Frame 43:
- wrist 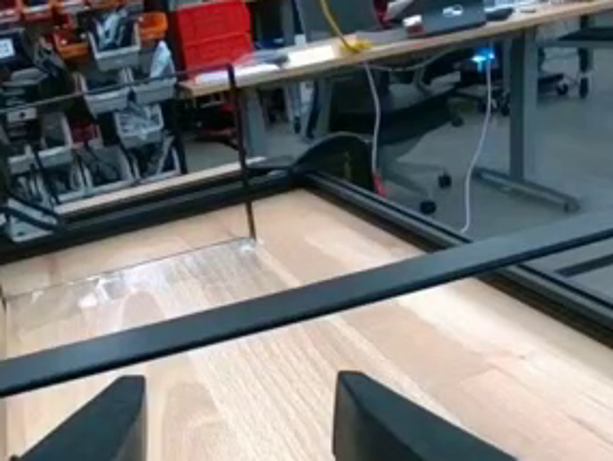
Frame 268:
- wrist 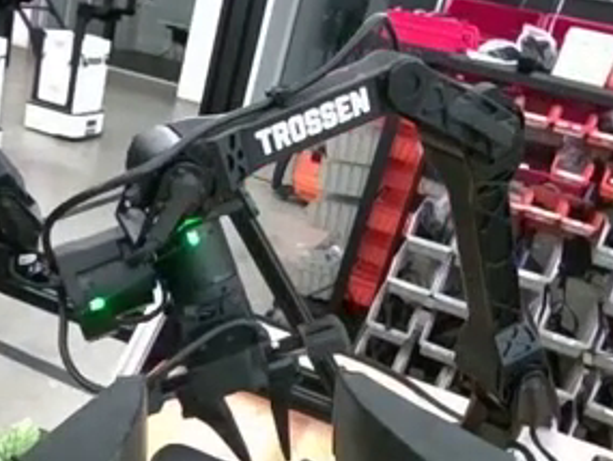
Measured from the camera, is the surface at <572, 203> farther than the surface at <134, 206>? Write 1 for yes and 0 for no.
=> 1
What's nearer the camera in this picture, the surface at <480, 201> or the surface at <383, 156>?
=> The surface at <480, 201>
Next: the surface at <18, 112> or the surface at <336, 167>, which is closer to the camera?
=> The surface at <336, 167>
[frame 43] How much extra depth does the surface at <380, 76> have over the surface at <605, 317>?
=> 2.51 m
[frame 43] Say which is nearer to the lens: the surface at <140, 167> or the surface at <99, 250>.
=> The surface at <99, 250>
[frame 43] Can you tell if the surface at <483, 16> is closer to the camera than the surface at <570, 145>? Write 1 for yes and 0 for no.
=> 1
